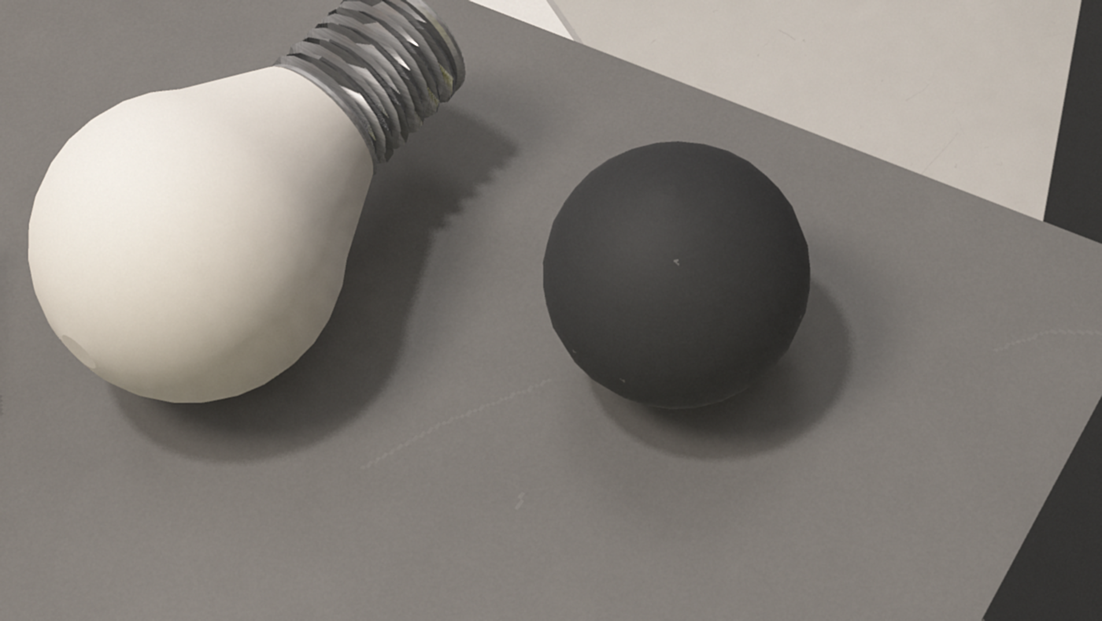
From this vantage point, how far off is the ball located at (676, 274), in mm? 288
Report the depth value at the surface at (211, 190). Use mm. 294
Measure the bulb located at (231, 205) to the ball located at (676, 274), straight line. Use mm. 69
